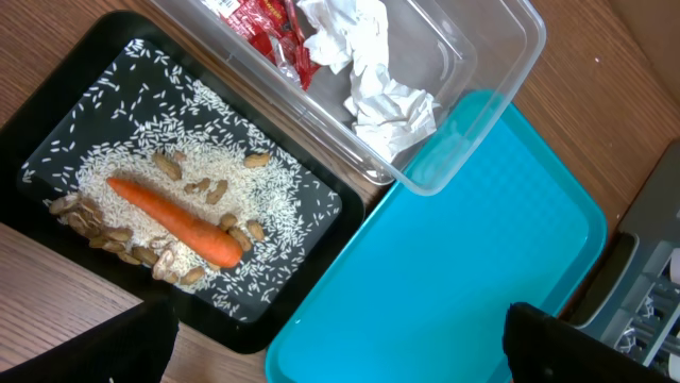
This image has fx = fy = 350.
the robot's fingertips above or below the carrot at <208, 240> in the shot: below
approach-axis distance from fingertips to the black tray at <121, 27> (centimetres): 24.2
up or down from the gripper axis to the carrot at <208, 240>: down
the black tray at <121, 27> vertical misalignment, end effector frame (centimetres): 7.1 up
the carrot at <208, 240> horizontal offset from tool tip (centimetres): 11.8 to the left
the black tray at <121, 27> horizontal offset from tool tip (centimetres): 18.1 to the left
